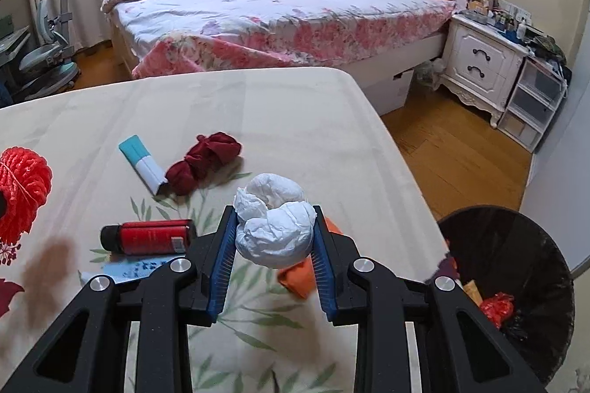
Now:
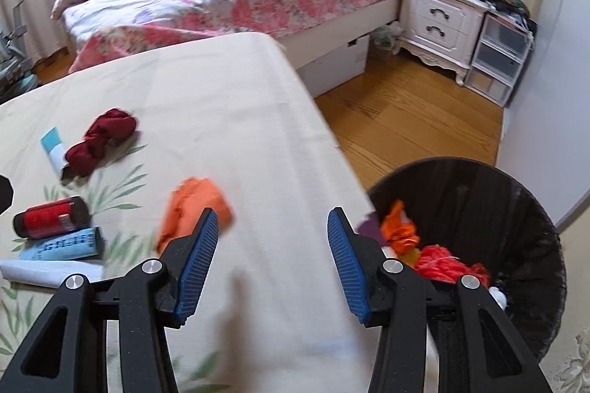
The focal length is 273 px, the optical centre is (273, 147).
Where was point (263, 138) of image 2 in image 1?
[363, 181]
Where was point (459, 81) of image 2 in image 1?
[493, 123]
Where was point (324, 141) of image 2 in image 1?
[412, 189]
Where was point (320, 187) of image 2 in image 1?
[413, 233]
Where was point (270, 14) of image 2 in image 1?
[328, 42]
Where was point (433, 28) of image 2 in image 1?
[474, 68]
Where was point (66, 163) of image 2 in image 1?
[164, 179]
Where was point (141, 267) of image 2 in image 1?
on the gripper
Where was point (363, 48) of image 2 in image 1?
[407, 82]
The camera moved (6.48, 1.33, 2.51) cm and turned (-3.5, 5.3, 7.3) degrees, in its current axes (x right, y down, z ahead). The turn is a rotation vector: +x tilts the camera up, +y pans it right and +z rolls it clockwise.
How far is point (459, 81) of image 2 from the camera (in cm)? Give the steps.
Match in image 1: (493, 123)
Lens distortion: too large to triangulate
Depth ≈ 137.0 cm
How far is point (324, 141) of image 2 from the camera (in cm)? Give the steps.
Match in image 1: (412, 189)
Lens distortion: too large to triangulate
Depth ≈ 19.6 cm
